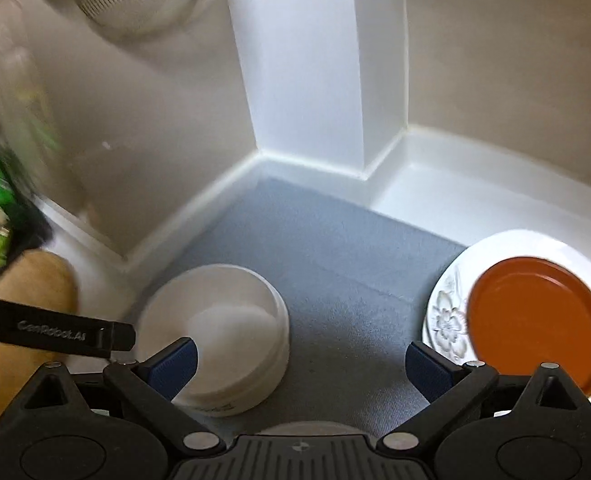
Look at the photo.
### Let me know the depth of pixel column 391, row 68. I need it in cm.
34.4 cm.

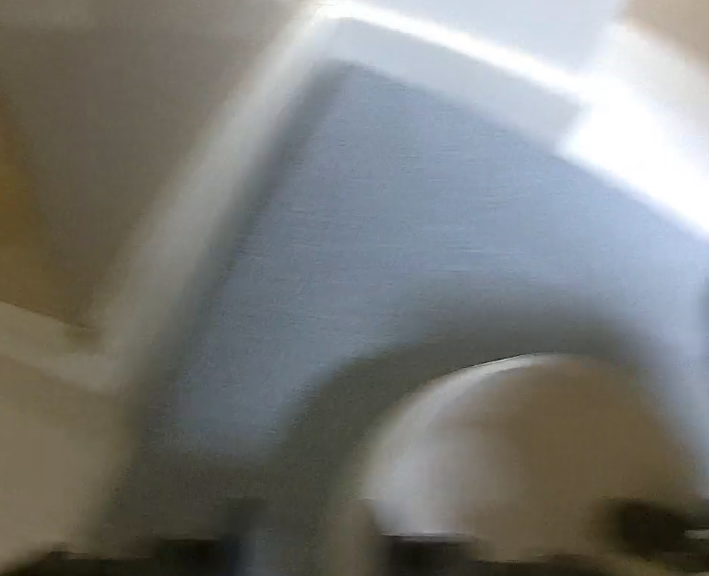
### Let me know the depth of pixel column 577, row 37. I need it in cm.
24.9 cm.

